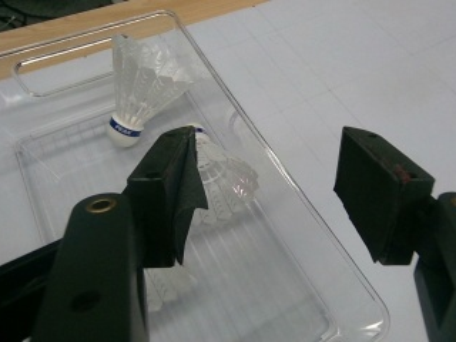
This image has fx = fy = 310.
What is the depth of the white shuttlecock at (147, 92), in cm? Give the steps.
Actual size ~ 4.6 cm
Edges: (115, 90), (181, 95)
Apparent size = sqrt((181 - 115)**2 + (95 - 90)**2) = 66 px
Distance from the camera = focal length * actual size / apparent size = 310 * 4.6 / 66 = 21.6 cm
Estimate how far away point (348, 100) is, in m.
0.309
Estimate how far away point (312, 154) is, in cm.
27.4
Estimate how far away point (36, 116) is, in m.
0.270
